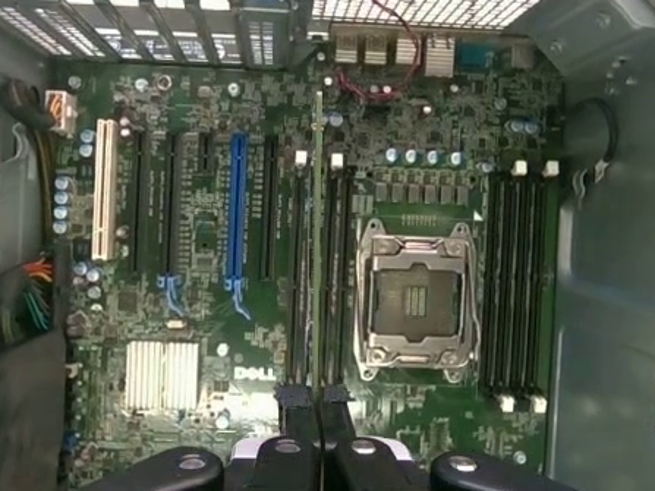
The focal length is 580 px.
the CPU socket at (418, 298) distance from lens (cm):
37.4
pixel (172, 153) depth (cm):
34.9
true distance pixel (129, 252) to the CPU socket at (418, 298) (cm):
18.4
